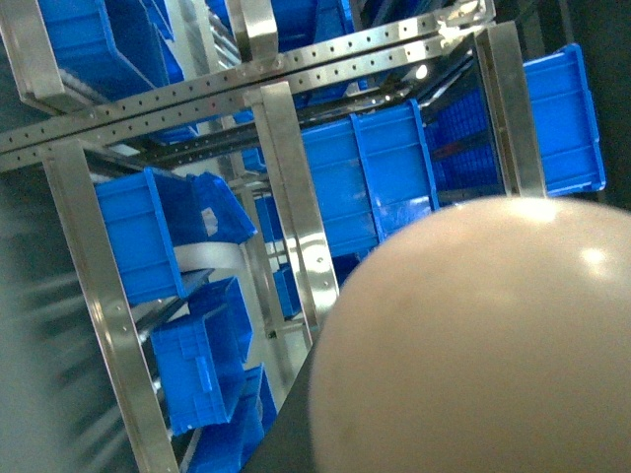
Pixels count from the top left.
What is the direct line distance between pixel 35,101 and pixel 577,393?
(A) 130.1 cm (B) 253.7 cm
A

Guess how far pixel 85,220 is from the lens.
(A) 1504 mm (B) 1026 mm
B

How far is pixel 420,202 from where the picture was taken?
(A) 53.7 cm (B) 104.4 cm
B

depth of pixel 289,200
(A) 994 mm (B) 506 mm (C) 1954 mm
A

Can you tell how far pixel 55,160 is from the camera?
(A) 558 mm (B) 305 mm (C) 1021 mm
C

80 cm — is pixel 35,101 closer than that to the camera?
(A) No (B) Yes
A

